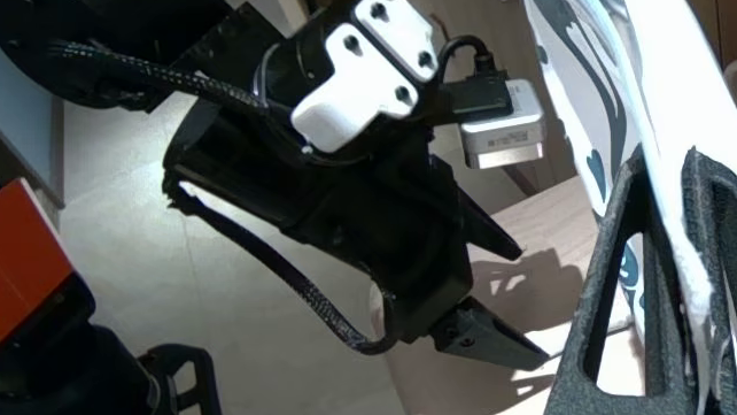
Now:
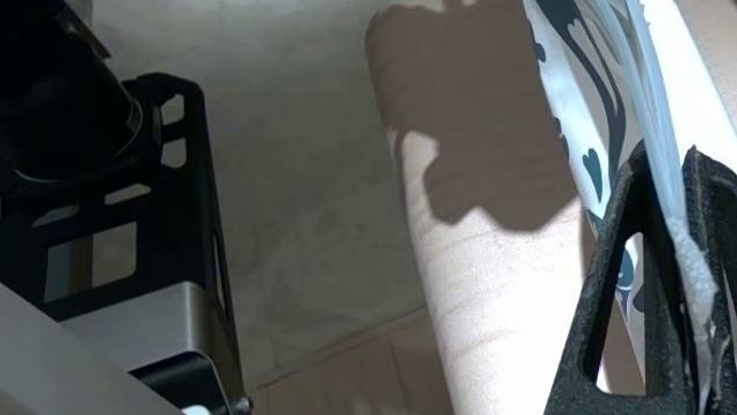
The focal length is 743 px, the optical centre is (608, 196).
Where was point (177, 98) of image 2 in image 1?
[187, 365]
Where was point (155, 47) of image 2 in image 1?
[123, 289]
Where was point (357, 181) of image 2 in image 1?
[337, 399]
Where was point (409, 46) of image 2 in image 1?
hidden
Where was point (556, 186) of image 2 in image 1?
out of view
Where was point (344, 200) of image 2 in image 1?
out of view
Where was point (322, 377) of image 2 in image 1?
out of view
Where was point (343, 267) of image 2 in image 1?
out of view
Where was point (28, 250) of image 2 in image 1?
out of view
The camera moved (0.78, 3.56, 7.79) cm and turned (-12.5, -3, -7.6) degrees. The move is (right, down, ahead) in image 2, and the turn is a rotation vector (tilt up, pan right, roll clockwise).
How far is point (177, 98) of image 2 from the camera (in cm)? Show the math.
Match in image 1: (187, 365)
Lens distortion: small
Corrected for the turn = (187, 365) rotated by (12.5, 3, 7.6) degrees = (236, 146)
Disparity in x = 236 - 177 = 59 px
Pixels from centre = 236 - 608 = -372 px
Depth = (focal length × move right - pixels from centre × move ahead) / disparity = (743 × 0.78 - (-372) × 7.79) / 59 = (579.54 - (-2897.88)) / 59 = 3477.42 / 59 = 58.9 cm
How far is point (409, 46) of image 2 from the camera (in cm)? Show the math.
Match in image 1: hidden, so can't triangulate
Depth by eye ≈ 43.4 cm
